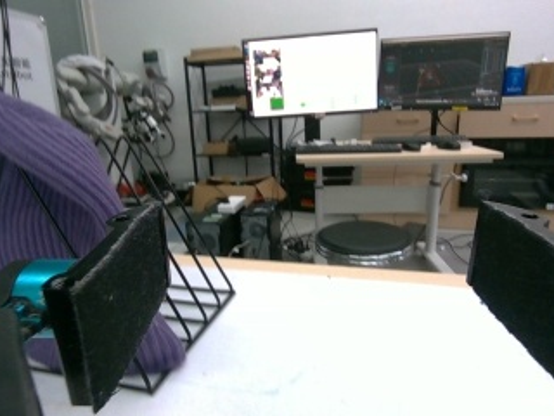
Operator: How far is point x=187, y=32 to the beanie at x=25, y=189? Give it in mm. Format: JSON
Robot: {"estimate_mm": 3426}
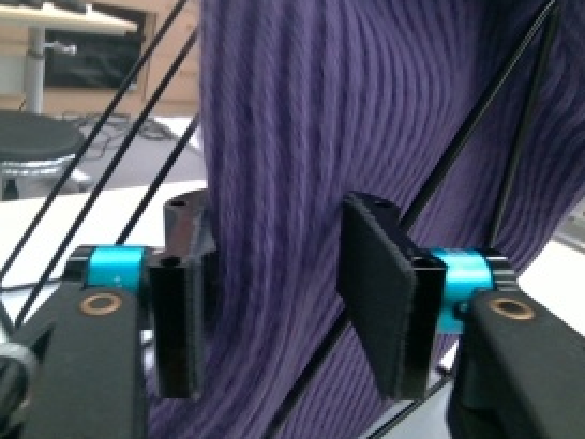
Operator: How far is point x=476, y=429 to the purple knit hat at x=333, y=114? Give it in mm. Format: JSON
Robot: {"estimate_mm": 73}
